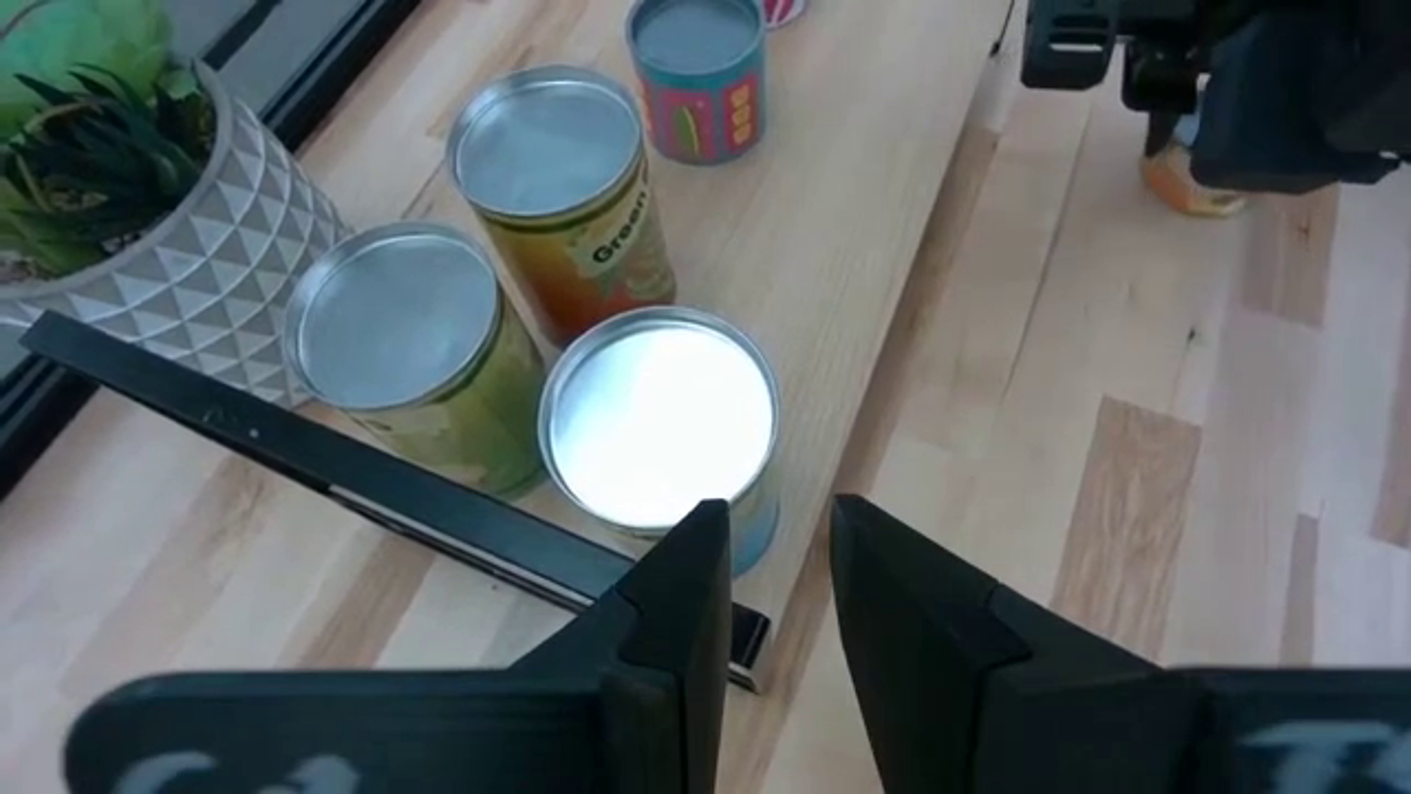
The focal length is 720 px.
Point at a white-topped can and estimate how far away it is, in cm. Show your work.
Position in the image: (658, 406)
Opposite edges: (550, 379), (771, 462)
Span in pixels = sqrt((771 - 550)^2 + (462 - 379)^2) = 236 px
Physical span: about 6.9 cm
Depth = focal length * physical span / span in pixels = 720 * 6.9 / 236 = 21.1 cm
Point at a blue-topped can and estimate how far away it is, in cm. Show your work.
Position in the image: (693, 36)
Opposite edges: (640, 82), (763, 82)
Span in pixels = 763 - 640 = 123 px
Physical span: about 5.7 cm
Depth = focal length * physical span / span in pixels = 720 * 5.7 / 123 = 33.4 cm
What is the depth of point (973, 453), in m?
0.339
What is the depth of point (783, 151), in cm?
36.7
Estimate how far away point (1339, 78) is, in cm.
22.6
